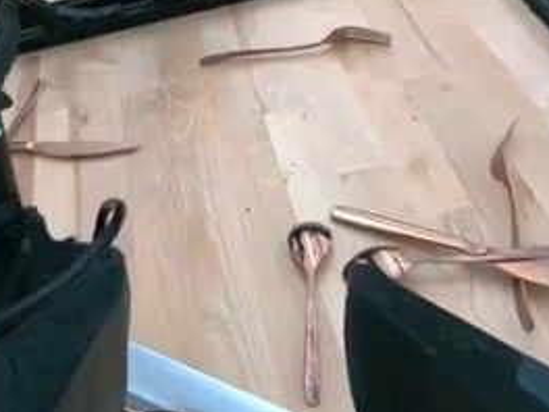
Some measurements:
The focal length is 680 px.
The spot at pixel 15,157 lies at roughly 661 mm from the camera.
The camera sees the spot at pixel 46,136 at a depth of 678 mm.
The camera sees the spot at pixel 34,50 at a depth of 782 mm.
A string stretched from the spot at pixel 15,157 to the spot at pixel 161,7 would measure 262 mm.
